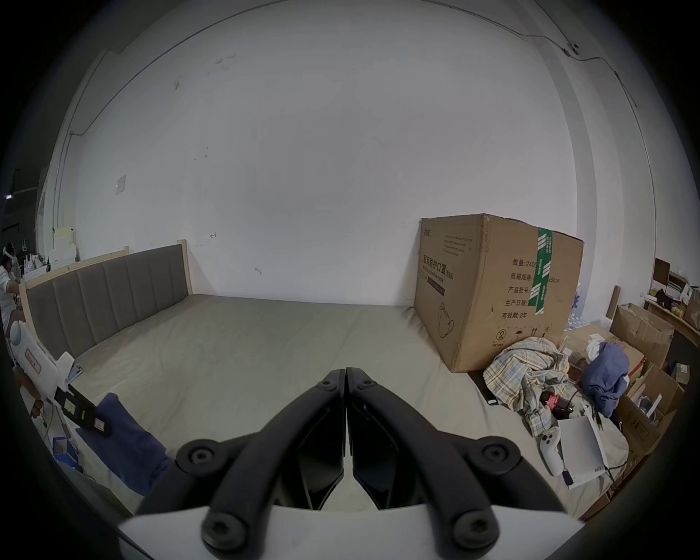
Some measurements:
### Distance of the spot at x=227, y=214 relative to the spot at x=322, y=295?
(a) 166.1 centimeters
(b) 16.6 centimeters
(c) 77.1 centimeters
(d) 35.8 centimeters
(c)

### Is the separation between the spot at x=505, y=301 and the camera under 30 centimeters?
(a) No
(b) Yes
(a)

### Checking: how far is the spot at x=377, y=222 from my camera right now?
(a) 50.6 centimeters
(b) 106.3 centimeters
(b)

